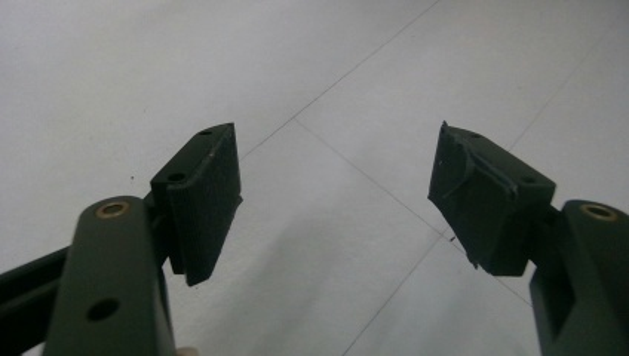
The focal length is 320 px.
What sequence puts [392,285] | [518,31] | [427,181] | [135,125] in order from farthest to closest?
[518,31] → [135,125] → [427,181] → [392,285]

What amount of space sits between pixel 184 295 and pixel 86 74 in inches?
5.93

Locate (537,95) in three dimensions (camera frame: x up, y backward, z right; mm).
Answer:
(44, -172, 120)

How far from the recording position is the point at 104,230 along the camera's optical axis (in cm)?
6.9

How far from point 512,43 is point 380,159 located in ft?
0.38

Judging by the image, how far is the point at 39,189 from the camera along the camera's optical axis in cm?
15.5

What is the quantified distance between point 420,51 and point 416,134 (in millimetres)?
61

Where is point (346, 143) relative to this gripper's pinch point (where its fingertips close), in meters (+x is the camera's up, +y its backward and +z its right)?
(0.013, -0.056, 0.011)

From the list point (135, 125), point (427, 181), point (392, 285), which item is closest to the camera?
point (392, 285)

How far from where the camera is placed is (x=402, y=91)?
0.18 meters

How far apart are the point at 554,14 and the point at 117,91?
0.888ft

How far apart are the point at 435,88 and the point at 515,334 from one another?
0.405 feet

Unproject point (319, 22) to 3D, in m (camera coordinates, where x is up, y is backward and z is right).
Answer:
(0.100, -0.206, 0.003)

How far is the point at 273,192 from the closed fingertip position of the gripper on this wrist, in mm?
51

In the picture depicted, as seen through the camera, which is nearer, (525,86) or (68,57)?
(525,86)

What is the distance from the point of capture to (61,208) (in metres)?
0.15

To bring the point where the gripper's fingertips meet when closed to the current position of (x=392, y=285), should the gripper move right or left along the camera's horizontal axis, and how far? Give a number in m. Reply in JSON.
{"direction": "right", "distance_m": 0.027}

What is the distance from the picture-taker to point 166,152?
16.4 cm

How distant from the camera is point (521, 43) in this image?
0.624ft

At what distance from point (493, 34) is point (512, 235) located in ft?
0.55

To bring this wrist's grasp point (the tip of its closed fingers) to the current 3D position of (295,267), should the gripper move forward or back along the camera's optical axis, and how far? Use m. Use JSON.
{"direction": "forward", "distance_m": 0.027}

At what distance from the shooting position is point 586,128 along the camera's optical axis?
0.528 ft

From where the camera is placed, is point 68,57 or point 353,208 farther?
point 68,57

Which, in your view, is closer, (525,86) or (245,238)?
(245,238)

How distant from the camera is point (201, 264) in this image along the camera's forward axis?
0.09 metres

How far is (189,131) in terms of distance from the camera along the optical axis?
16.9 centimetres

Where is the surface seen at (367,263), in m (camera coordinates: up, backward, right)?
(-0.036, -0.135, 0.022)
